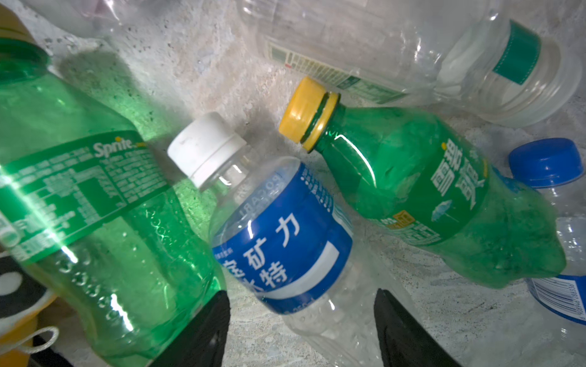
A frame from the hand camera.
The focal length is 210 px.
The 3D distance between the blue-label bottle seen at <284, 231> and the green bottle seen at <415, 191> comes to 5.9cm.
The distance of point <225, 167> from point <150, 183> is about 4.0cm.
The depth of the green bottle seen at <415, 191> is 9.2cm.
